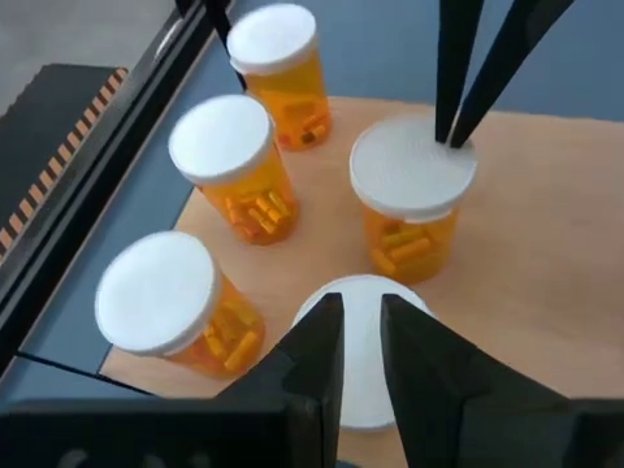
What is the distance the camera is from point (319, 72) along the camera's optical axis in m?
0.222

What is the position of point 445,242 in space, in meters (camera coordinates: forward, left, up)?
(0.176, -0.056, -0.004)

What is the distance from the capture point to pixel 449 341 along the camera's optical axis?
7.5cm

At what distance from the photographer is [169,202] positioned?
0.311 meters

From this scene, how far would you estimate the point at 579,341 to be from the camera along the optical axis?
170mm

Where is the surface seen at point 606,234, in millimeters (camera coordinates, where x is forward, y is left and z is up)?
(189, -136, 0)

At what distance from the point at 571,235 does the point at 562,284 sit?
0.026 metres

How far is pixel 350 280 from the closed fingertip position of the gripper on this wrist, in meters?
0.026

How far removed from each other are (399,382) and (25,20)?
2844 mm

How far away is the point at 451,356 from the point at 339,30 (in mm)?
354

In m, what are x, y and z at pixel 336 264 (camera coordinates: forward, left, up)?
(0.211, -0.012, -0.015)

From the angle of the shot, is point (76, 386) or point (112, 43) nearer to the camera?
point (76, 386)

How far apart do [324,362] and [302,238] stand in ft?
0.514

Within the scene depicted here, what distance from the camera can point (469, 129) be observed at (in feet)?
0.460

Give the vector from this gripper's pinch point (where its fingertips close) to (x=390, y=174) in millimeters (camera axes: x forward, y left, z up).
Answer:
(40, -15, 41)

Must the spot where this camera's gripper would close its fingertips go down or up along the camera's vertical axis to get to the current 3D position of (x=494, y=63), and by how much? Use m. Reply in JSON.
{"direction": "up", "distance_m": 0.073}

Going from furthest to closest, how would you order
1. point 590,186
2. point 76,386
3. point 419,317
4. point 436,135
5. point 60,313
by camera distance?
point 60,313, point 76,386, point 590,186, point 436,135, point 419,317

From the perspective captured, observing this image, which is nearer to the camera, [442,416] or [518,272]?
[442,416]

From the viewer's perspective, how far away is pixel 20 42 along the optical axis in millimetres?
2127

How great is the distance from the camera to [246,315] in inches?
7.62

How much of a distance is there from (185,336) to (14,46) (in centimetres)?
262.1

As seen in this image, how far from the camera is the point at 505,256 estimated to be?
0.638 ft

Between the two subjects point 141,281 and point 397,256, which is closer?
point 141,281

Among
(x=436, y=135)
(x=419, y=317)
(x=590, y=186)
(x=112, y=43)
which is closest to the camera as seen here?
(x=419, y=317)

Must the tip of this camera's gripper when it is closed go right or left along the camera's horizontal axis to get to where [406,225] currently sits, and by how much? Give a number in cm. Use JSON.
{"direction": "right", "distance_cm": 2.1}

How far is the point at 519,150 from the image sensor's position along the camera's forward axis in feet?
0.725

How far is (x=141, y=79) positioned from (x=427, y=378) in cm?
37.7
